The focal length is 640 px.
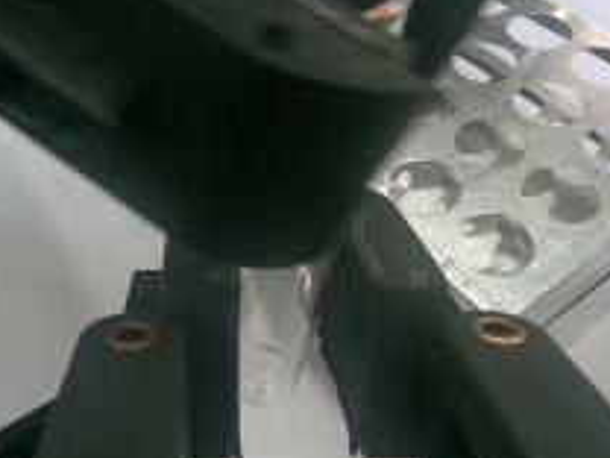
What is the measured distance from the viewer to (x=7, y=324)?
0.230 metres

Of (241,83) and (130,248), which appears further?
(130,248)

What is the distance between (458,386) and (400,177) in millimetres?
108

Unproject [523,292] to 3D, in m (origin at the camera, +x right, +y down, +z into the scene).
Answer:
(0.049, 0.014, 0.151)

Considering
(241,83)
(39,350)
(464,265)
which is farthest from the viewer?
(39,350)

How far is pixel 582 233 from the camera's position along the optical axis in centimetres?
16.0

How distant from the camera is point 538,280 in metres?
0.153

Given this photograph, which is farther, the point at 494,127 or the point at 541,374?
the point at 494,127

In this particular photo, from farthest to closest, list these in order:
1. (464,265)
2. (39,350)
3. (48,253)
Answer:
(48,253)
(39,350)
(464,265)

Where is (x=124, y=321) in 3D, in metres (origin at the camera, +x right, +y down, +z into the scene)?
(-0.022, 0.011, 0.075)

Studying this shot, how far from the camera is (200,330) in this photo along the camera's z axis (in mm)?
77

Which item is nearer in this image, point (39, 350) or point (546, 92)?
point (546, 92)

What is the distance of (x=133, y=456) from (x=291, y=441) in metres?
0.157

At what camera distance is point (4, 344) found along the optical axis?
224 millimetres

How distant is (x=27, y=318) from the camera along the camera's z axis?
23.1cm

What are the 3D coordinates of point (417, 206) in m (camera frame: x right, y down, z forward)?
(0.028, -0.006, 0.167)

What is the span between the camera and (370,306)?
8.0 cm

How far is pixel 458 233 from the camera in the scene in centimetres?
16.2

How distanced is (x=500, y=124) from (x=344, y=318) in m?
0.112

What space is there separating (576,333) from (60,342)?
0.576 feet

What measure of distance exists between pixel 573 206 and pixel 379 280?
10.3 centimetres

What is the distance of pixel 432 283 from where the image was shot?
0.080 m

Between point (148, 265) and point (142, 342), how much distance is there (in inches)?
7.06
